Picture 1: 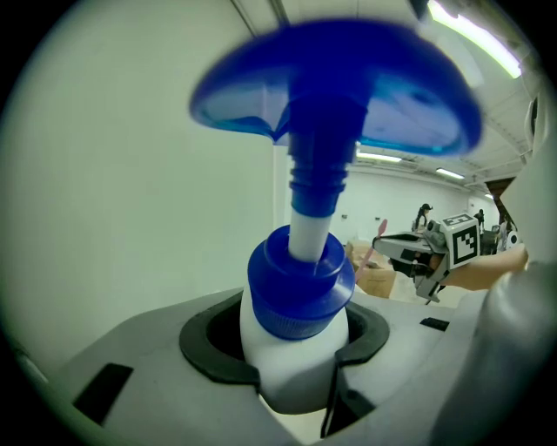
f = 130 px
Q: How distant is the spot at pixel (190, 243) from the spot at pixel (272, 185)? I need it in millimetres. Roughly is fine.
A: 897 mm
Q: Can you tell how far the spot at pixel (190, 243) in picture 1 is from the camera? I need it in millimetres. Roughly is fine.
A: 456 mm
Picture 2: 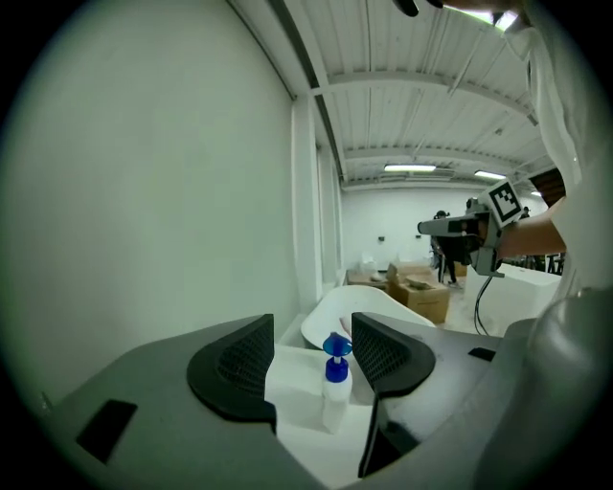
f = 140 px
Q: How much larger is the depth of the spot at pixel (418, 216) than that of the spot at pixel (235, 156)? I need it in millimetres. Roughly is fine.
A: 3095 mm
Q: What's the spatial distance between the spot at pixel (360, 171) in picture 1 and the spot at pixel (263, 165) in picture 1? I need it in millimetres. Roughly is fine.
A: 3730 mm
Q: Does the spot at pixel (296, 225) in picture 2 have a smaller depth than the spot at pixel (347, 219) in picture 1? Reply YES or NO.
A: YES
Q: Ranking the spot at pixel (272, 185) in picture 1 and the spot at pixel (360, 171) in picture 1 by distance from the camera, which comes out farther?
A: the spot at pixel (360, 171) in picture 1
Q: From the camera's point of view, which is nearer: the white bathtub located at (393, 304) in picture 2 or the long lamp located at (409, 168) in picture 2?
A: the white bathtub
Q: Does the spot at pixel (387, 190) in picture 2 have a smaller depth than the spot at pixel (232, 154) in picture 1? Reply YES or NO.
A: NO
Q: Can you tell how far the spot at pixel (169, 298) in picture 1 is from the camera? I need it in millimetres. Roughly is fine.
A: 350 mm
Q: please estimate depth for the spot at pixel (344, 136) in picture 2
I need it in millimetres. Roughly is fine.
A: 2181 mm
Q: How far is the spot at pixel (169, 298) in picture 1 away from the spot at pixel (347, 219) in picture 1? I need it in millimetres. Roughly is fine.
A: 4506 mm
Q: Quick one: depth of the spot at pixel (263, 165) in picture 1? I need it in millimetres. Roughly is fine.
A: 1014 mm
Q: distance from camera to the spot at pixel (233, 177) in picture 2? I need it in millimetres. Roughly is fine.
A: 531 mm
